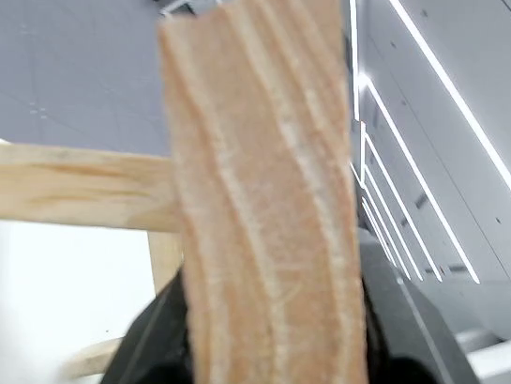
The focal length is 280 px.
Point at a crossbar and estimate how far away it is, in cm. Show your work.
Pixel: (58, 186)
Edge pixels: (64, 223), (70, 149)
Size in the image = √((70 - 64)² + (223 - 149)²) = 74 px
Actual size ≈ 2.5 cm
Distance = focal length × actual size / size in the image = 280 × 2.5 / 74 = 9.5 cm
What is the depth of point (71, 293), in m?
0.321
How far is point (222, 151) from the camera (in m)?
0.060
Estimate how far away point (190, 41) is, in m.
0.063
